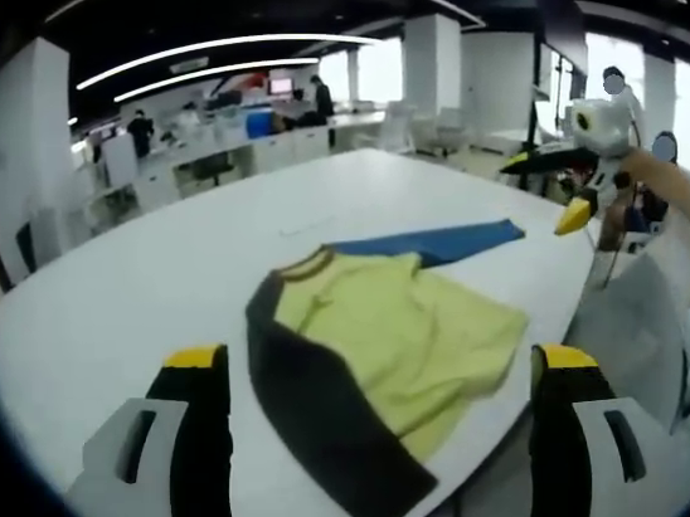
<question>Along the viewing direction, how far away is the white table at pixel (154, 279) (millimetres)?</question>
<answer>Approx. 505 mm</answer>
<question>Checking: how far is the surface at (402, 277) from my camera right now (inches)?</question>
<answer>Approx. 17.3 in</answer>
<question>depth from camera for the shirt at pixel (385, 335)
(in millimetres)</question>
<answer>Approx. 354 mm</answer>
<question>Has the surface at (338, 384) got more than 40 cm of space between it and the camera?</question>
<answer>No</answer>
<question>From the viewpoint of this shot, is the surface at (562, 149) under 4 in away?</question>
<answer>No</answer>
